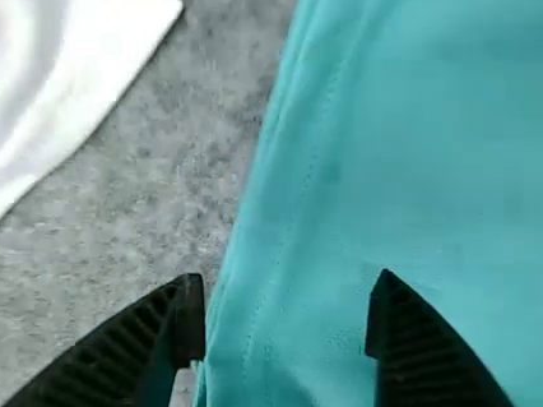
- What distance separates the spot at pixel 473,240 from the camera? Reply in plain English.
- The depth is 159 mm.
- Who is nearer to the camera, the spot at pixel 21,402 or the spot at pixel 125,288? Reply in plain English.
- The spot at pixel 21,402 is in front.
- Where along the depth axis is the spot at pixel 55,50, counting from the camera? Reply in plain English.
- Roughly 135 mm from the viewpoint.
